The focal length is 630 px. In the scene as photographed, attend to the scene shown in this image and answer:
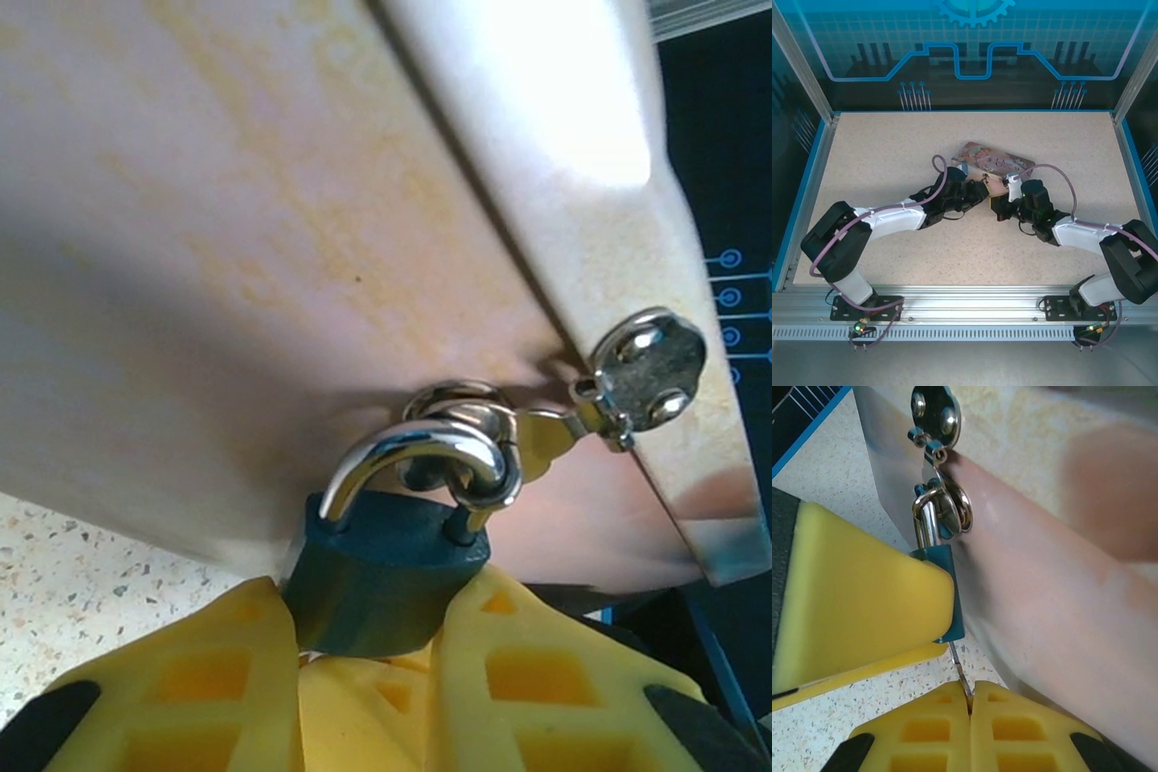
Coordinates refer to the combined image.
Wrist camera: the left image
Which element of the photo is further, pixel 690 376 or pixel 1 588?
pixel 1 588

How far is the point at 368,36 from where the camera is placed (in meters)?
0.039

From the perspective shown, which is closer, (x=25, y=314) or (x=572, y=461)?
(x=25, y=314)

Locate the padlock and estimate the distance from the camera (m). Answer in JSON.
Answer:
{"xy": [384, 564], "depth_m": 0.075}

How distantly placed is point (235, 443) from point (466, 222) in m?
0.051

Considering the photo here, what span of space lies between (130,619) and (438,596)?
14.0 centimetres

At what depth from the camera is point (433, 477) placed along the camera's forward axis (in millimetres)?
74

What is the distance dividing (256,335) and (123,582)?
148 millimetres

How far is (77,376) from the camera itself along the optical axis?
7.6cm

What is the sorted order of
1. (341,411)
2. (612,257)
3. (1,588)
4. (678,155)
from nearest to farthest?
(612,257) < (341,411) < (1,588) < (678,155)

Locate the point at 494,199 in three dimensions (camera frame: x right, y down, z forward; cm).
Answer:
(0.8, -1.4, 4.8)

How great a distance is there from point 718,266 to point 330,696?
2.026ft

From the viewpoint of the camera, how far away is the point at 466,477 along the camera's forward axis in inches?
2.87

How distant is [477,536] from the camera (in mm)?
81

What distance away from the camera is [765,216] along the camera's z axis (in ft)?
1.908

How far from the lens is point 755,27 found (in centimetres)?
59.8

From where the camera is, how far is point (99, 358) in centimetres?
7.1

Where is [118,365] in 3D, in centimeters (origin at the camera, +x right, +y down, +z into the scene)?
(-3.2, -0.2, 7.3)
